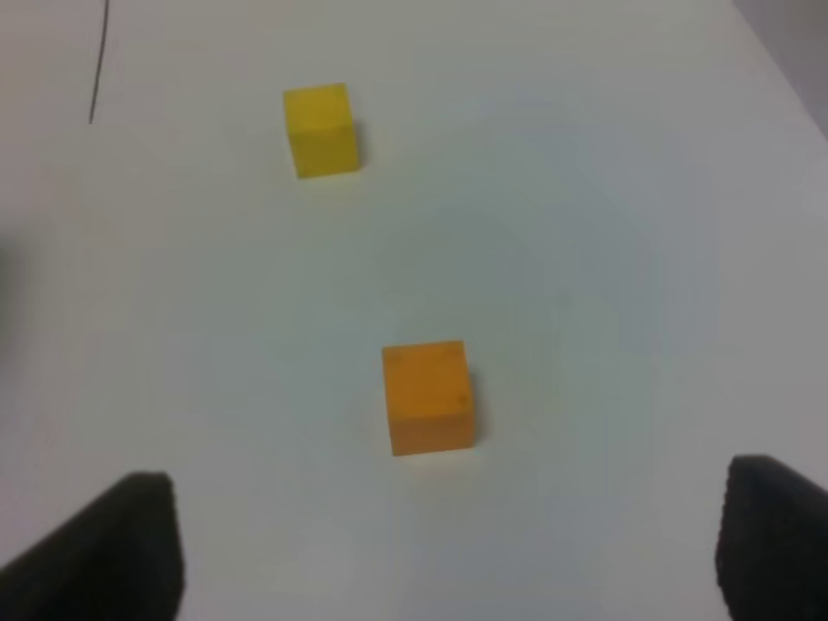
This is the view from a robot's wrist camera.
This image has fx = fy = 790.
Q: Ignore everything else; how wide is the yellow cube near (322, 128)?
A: About 4.0 cm.
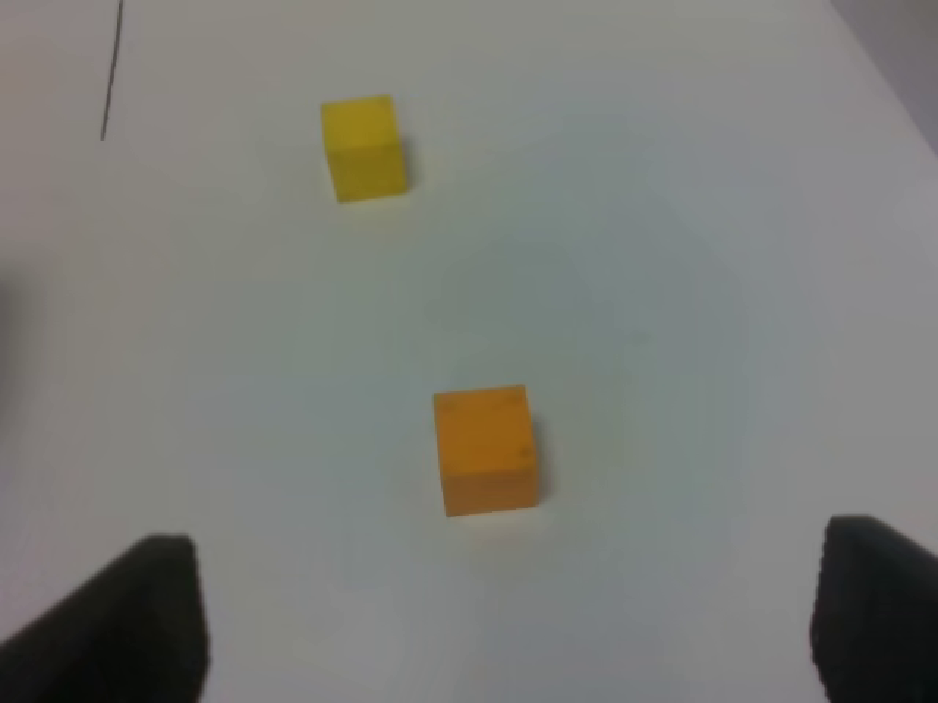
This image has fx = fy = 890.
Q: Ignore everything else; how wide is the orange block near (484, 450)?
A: About 4.0 cm.
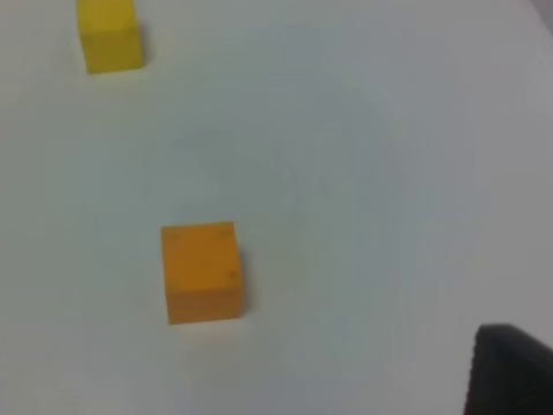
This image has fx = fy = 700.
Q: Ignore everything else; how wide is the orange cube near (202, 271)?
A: About 4.0 cm.
